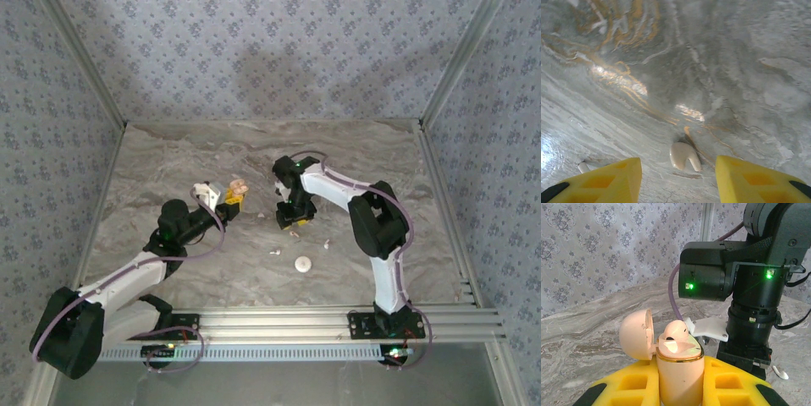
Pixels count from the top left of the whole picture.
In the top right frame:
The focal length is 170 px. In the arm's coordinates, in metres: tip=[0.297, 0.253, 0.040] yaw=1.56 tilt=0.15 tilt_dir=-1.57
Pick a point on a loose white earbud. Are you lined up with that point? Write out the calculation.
Loose white earbud: at (684, 155)
Going straight down, the gripper lands at: (683, 136)
Gap right in the image ≈ 0.002 m
Gap up in the image ≈ -0.011 m
Image right, in the arm's axes = (cos(yaw), sin(yaw)) = (cos(1.56), sin(1.56)) = (0.011, 1.000)
Image up, in the arm's axes = (-sin(yaw), cos(yaw)) = (-1.000, 0.011)
Move = gap right × image right + gap up × image up = 0.002 × (0.011, 1.000) + (-0.011) × (-1.000, 0.011) = (0.011, 0.002) m
Goal = tip + move = (0.297, 0.253) + (0.011, 0.002) = (0.308, 0.255) m
Length of the move = √(0.011² + 0.002²) = 0.011 m
Lined up (within 0.02 m)? 0.011 < 0.02, so yes
